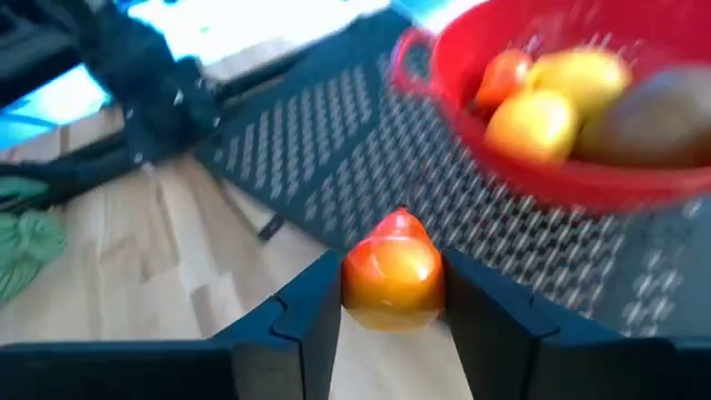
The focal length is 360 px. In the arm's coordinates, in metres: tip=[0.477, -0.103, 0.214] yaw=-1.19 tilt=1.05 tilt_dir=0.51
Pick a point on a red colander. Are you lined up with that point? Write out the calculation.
Red colander: pixel (656, 31)
Going straight down, the gripper lands at: (397, 261)
Gap right in the image ≈ 0.145 m
Gap up in the image ≈ 0.140 m
Image right, in the arm's axes = (cos(yaw), sin(yaw)) = (cos(-1.19), sin(-1.19)) = (0.372, -0.928)
Image up, in the arm's axes = (-sin(yaw), cos(yaw)) = (0.928, 0.372)
Move = gap right · image right + gap up · image up = 0.145 · (0.372, -0.928) + 0.140 · (0.928, 0.372) = (0.184, -0.082) m
Goal = tip + move = (0.477, -0.103) + (0.184, -0.082) = (0.661, -0.185) m
Distance to move = √(0.184² + (-0.082)²) = 0.201 m
Lined up (within 0.02 m)? 0.201 ≥ 0.02, so no
